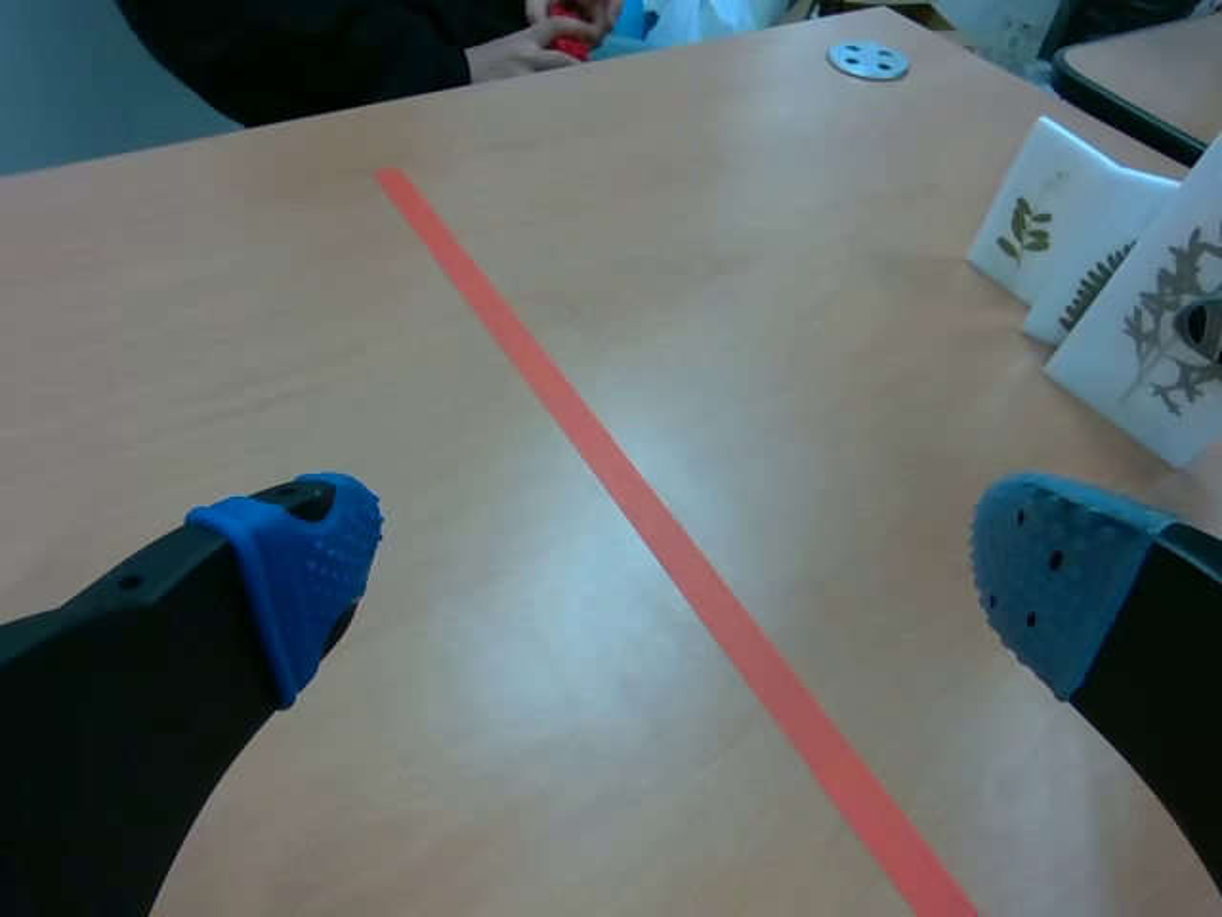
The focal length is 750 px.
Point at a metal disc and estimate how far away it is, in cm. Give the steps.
Pixel: (860, 58)
Endpoints: (827, 55), (907, 65)
Size in pixels = sqrt((907 - 827)**2 + (65 - 55)**2) = 81 px
Actual size ~ 6.9 cm
Depth = focal length * actual size / size in pixels = 750 * 6.9 / 81 = 63.9 cm
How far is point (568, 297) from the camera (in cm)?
42.2
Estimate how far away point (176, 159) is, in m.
0.476
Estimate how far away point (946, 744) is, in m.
0.290
